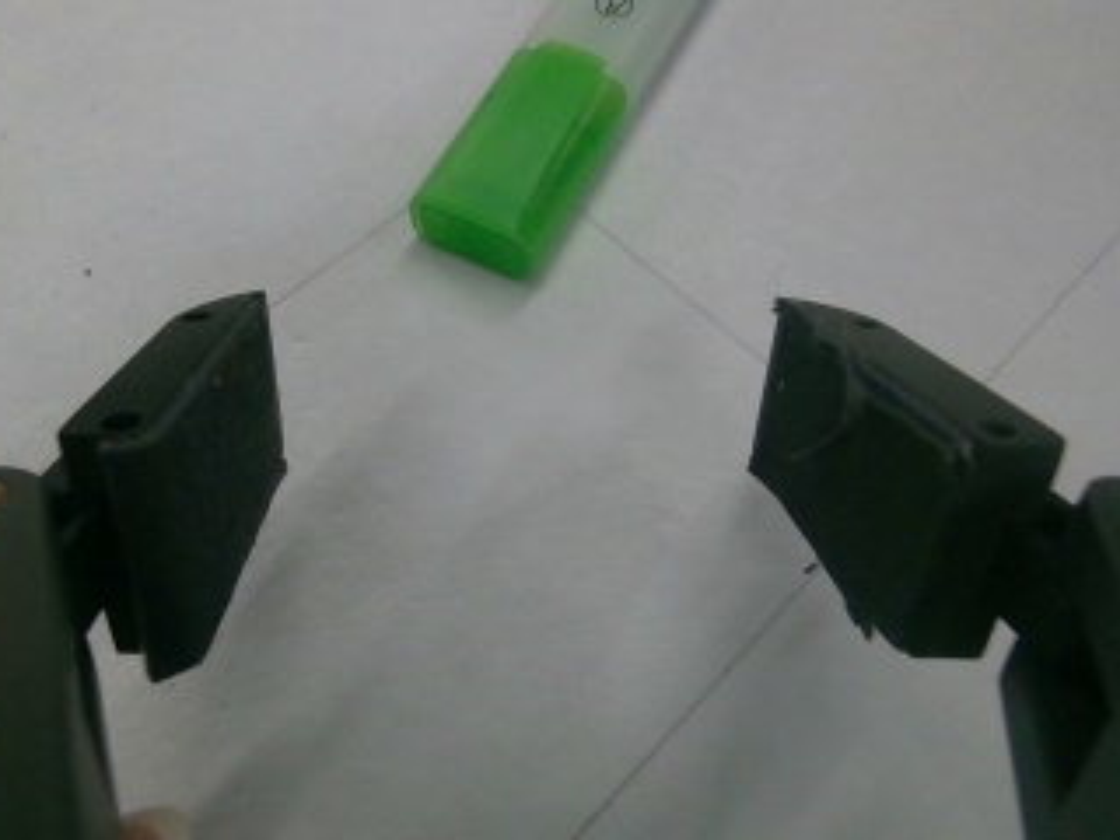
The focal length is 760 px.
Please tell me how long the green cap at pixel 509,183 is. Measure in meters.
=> 0.043 meters
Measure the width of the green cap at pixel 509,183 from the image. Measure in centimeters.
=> 2.3 centimeters
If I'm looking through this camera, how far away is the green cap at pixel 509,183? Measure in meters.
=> 0.129 meters
